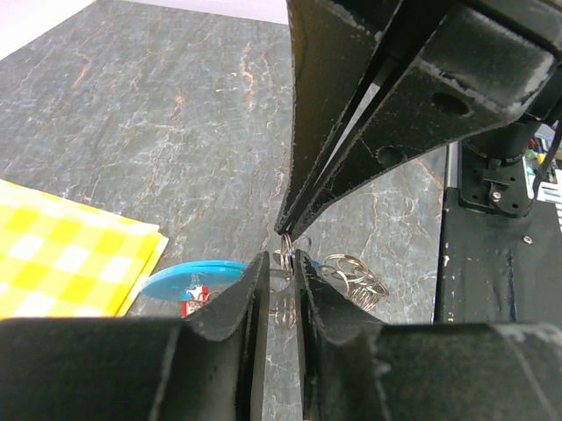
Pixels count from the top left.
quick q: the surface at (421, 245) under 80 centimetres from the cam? Yes
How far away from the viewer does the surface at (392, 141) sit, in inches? The camera is 3.6 inches from the surface at (392, 141).
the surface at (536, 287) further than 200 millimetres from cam Yes
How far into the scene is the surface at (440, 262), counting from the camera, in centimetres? The depth is 33.1 centimetres.
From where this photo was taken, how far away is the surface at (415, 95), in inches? The surface at (415, 95) sits about 2.8 inches away.
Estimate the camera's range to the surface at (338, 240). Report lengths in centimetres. Estimated at 34.3 centimetres.
